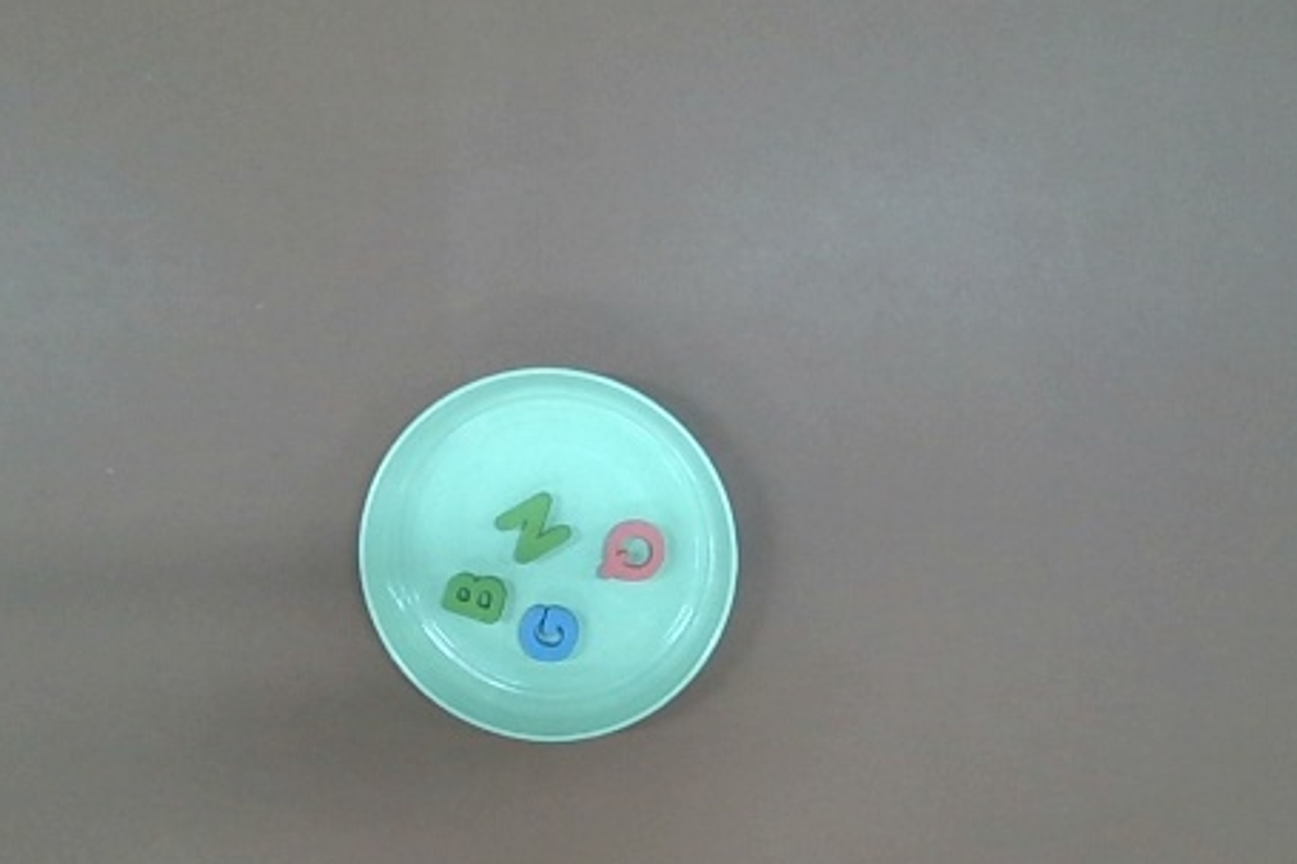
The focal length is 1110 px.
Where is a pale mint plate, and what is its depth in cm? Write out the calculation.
Location: (548, 523)
Edges: (360, 554), (736, 554)
Span in pixels = 736 - 360 = 376 px
True span ≈ 19.8 cm
Distance from the camera = focal length · true span / span in pixels = 1110 · 19.8 / 376 = 58.5 cm
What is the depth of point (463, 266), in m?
0.58
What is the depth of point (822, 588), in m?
0.60
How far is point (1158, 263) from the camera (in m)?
0.57
